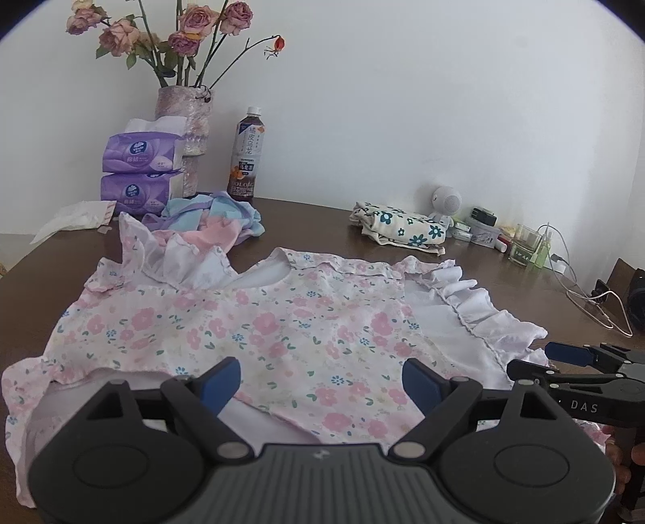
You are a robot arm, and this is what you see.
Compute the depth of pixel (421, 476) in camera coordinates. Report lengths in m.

Its depth is about 0.050 metres.

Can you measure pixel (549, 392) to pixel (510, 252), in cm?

Best guess: 73.1 centimetres.

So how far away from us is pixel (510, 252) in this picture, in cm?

Estimated at 74.1 centimetres.

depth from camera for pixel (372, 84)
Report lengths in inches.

Roughly 23.4 inches.

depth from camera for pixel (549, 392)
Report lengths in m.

Roughly 0.151 metres.

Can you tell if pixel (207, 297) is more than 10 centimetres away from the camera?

Yes

